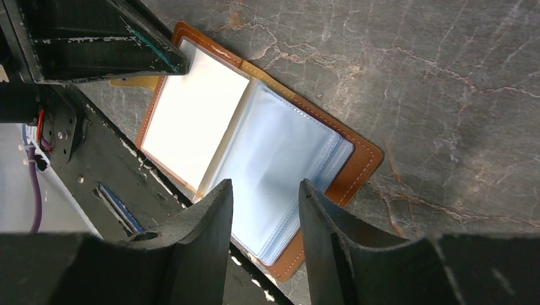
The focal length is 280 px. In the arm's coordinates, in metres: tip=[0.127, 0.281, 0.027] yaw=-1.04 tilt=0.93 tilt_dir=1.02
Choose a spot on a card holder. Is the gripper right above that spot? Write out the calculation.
Card holder: pixel (362, 162)
Where the gripper would land: (285, 177)
Gap right in the image ≈ 0.046 m
Gap up in the image ≈ 0.013 m
Image right, in the arm's axes = (cos(yaw), sin(yaw)) = (cos(-1.04), sin(-1.04)) = (0.506, -0.862)
Image up, in the arm's axes = (-sin(yaw), cos(yaw)) = (0.862, 0.506)
Move = gap right × image right + gap up × image up = 0.046 × (0.506, -0.862) + 0.013 × (0.862, 0.506) = (0.034, -0.033) m
New position = tip + move = (0.127, 0.281) + (0.034, -0.033) = (0.161, 0.248) m
Length of the move = √(0.034² + (-0.033)²) = 0.047 m
Lined up (within 0.02 m)? 0.047 ≥ 0.02, so no
